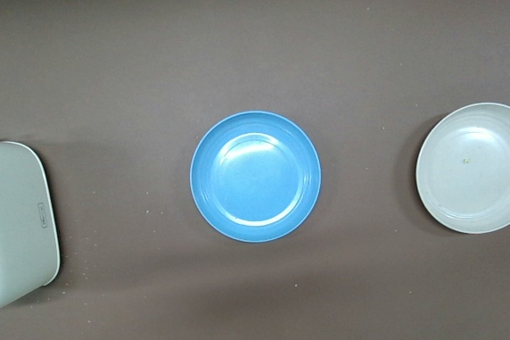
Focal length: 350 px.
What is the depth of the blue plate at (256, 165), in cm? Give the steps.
Physical size ≈ 19.9 cm
Edge pixels: (255, 111), (255, 242)
Apparent size = 242 - 111 = 131 px
Distance = focal length × physical size / apparent size = 350 × 19.9 / 131 = 53.2 cm
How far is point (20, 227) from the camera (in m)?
0.46
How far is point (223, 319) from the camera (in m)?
0.58
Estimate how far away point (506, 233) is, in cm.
55.7
